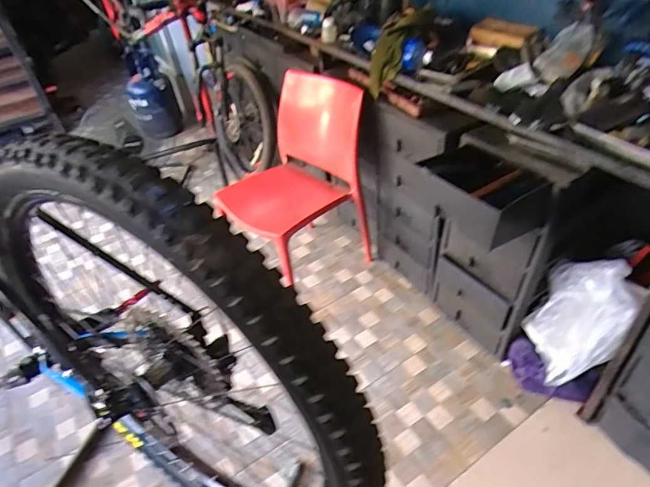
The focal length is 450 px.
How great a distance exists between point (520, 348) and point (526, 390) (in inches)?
5.69

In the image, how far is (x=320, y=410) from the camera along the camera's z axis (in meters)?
0.405

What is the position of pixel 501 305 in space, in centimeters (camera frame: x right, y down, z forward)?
(60.2, 21.0, 153.3)

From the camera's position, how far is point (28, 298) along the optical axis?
0.753 meters

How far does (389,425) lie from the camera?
1.518 m

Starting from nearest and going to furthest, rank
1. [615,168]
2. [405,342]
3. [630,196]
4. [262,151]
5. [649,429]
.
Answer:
[615,168] < [649,429] < [630,196] < [405,342] < [262,151]

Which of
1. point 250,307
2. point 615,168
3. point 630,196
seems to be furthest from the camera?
point 630,196

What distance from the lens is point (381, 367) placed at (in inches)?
66.26

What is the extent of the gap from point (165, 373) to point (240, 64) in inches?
82.37

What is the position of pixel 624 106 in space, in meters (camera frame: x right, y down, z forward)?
(0.715, -0.326, 1.074)

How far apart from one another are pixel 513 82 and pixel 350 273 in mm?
1087

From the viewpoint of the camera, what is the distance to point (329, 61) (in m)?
1.953

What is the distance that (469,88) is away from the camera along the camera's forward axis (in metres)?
1.309

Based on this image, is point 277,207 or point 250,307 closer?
point 250,307

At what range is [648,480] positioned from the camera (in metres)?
1.286

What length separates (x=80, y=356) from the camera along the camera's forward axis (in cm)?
59.7

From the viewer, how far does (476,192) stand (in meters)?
1.300

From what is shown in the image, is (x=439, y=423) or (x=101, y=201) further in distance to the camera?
(x=439, y=423)

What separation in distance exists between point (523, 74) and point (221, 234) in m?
1.191

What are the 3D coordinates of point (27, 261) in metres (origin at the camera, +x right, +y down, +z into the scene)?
(-0.458, 0.028, 0.693)

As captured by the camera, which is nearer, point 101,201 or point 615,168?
point 101,201

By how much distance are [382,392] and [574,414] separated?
62.0 centimetres

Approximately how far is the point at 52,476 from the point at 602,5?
7.198ft
